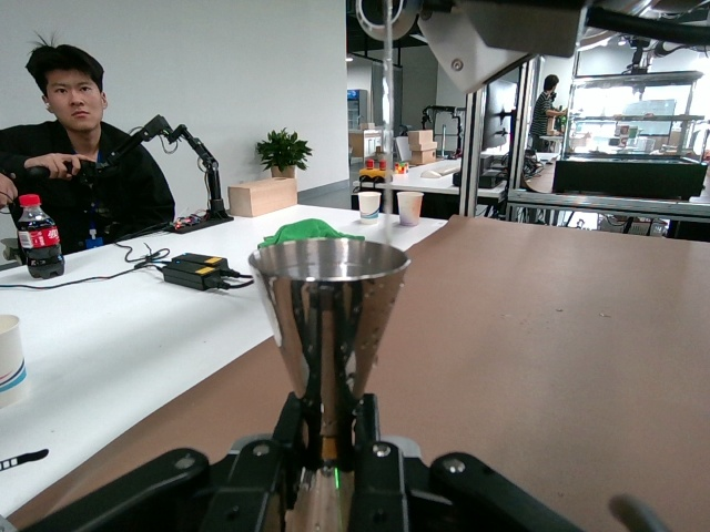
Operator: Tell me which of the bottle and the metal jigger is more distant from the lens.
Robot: The bottle
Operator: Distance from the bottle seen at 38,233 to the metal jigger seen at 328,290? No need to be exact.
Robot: 92 centimeters
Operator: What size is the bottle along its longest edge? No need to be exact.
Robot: 16 centimeters
